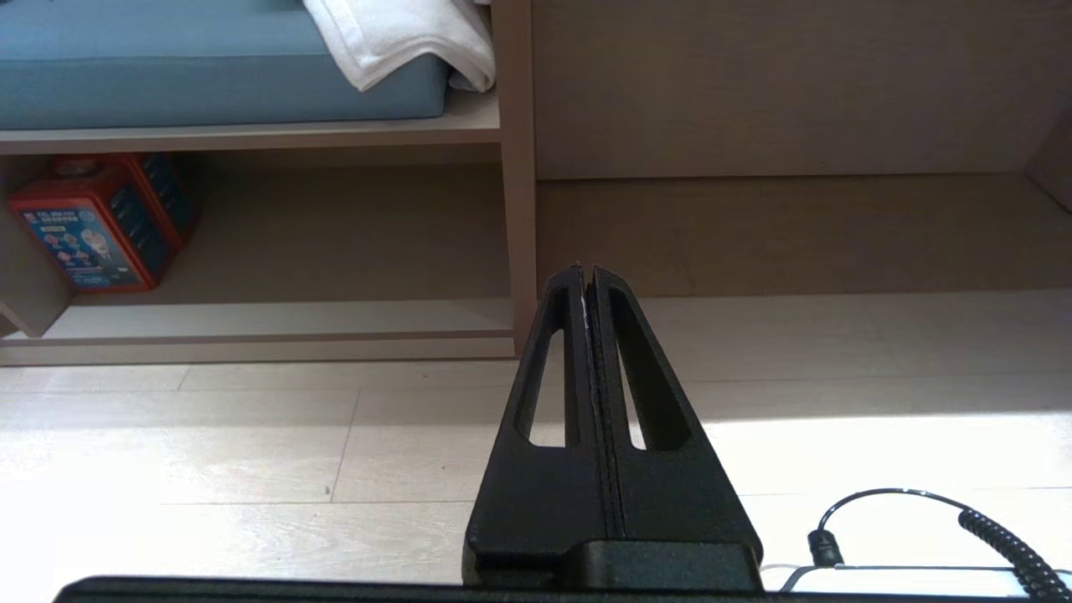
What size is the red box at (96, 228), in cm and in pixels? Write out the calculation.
True span: about 17.5 cm
Opposite edges: (55, 263), (141, 193)
Apparent span = sqrt((141 - 55)^2 + (263 - 193)^2) = 111 px
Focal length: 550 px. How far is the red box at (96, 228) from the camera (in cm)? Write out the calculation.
Depth = focal length * true span / apparent span = 550 * 17.5 / 111 = 86.7 cm
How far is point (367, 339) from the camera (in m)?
0.886
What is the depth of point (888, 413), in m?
0.845
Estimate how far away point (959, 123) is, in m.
1.182
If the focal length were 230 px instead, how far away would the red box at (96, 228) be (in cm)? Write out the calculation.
Depth = focal length * true span / apparent span = 230 * 17.5 / 111 = 36.3 cm
